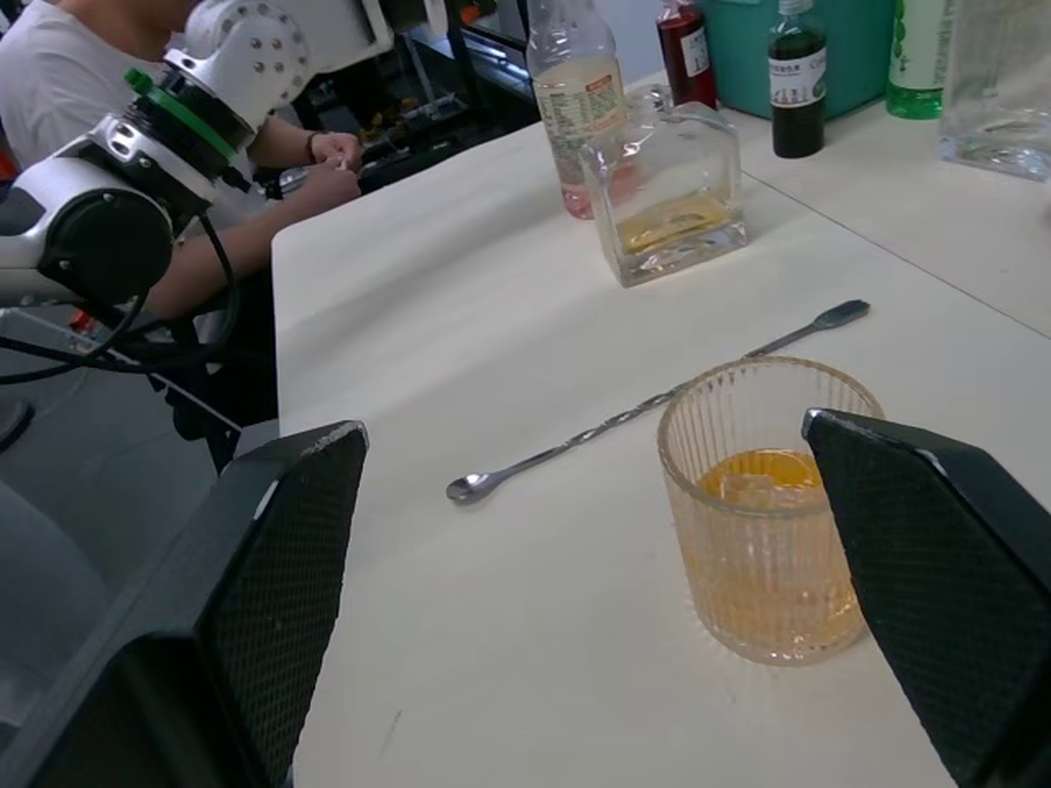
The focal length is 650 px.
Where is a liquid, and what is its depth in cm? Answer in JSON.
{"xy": [772, 590], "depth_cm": 20.0}
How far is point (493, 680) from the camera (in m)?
0.255
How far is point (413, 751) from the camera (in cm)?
24.3
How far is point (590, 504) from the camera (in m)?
0.306
